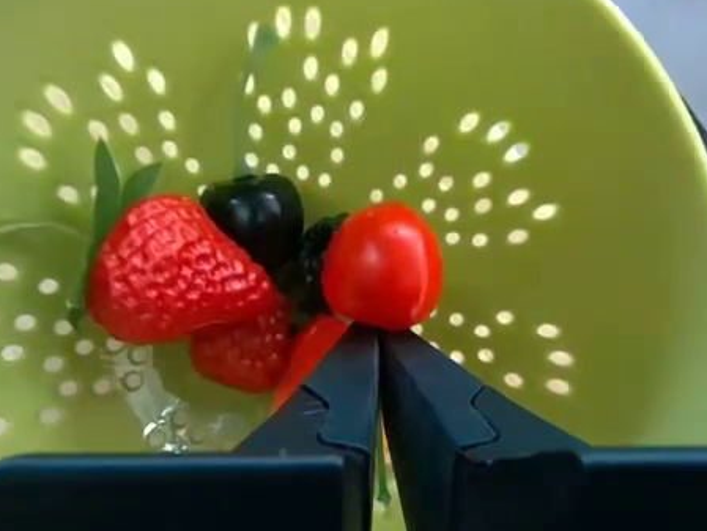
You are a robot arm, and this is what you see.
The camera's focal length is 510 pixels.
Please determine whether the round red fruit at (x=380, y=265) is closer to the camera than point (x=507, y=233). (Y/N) Y
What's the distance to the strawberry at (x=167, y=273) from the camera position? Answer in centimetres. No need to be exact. about 10 centimetres
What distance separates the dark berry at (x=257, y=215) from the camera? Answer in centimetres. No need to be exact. about 12 centimetres
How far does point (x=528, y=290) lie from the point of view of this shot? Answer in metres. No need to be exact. about 0.13 metres
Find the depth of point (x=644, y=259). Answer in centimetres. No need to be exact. about 11 centimetres
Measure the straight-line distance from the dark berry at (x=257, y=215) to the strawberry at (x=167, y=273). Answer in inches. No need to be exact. about 1 inch
